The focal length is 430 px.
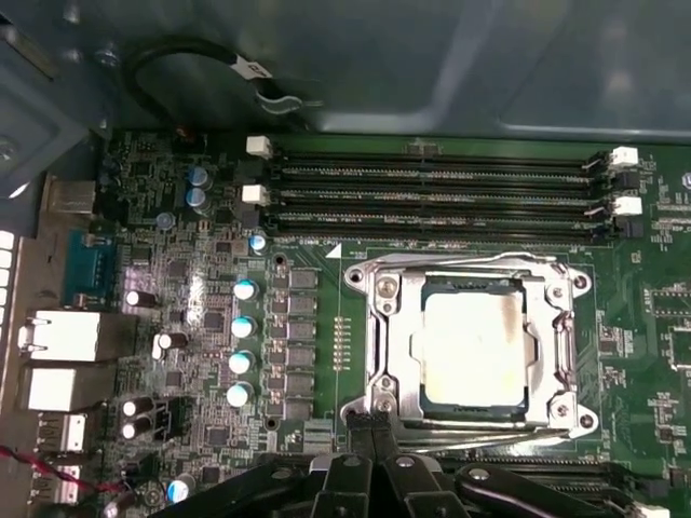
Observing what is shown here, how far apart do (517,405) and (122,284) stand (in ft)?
0.547

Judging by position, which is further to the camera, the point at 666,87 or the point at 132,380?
the point at 132,380

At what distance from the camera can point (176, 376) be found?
0.566 feet

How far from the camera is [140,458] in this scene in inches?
6.49

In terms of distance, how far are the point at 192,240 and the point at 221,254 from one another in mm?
14

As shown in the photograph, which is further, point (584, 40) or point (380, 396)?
point (380, 396)

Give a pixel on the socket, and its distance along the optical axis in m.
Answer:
(471, 345), 0.167 m

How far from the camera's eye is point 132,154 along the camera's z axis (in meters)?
0.187

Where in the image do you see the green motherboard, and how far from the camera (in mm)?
(172, 325), 176 mm

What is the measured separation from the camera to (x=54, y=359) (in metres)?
0.146

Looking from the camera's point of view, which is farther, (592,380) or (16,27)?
(592,380)

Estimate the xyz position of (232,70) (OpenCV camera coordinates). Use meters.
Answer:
(-0.038, -0.066, 0.147)

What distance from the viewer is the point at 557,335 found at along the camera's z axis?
0.170 metres

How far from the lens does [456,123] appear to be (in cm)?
18.0

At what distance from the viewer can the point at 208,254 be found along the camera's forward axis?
0.591ft

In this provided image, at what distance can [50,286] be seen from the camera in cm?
15.8

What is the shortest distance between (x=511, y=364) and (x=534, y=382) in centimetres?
1.2

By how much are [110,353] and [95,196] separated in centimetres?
5.9

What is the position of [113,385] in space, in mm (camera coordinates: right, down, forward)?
(-92, 49, 170)
